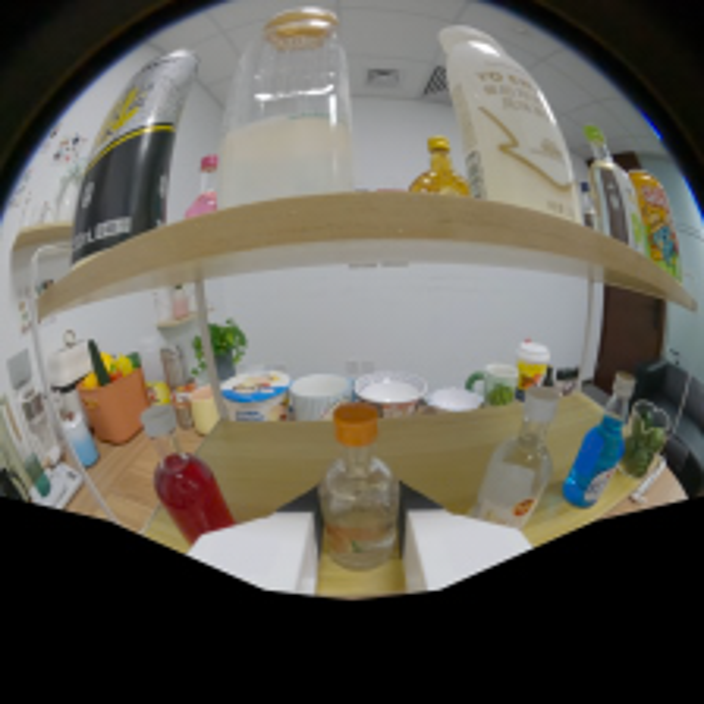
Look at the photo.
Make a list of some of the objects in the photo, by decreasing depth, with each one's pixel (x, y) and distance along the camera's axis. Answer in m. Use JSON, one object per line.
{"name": "potted green plant", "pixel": [227, 341], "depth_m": 1.218}
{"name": "clear glass bottle", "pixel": [180, 303], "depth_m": 1.149}
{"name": "white bowl", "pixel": [319, 385], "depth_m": 0.575}
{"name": "white bowl", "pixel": [451, 397], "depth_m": 0.574}
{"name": "green mug", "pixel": [498, 381], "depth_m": 0.541}
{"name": "clear glass bottle", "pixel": [205, 202], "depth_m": 0.165}
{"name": "small yellow bottle", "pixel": [441, 177], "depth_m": 0.162}
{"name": "red liquid bottle", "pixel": [190, 491], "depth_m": 0.107}
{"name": "clear glass bottle", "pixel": [517, 476], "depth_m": 0.106}

